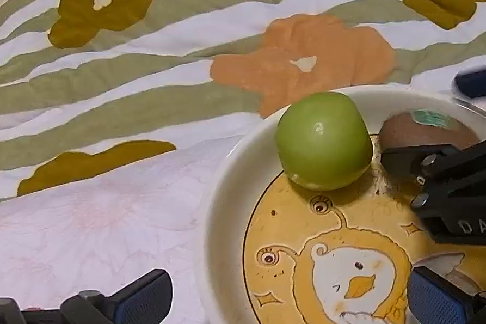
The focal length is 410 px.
(1) Which direction, right or left, would you tug the green apple to get it nearer the middle of the image?
Solution: Left
(2) Which side of the frame should the arm head for if it wants to touch the green apple: left or right?
Solution: Right
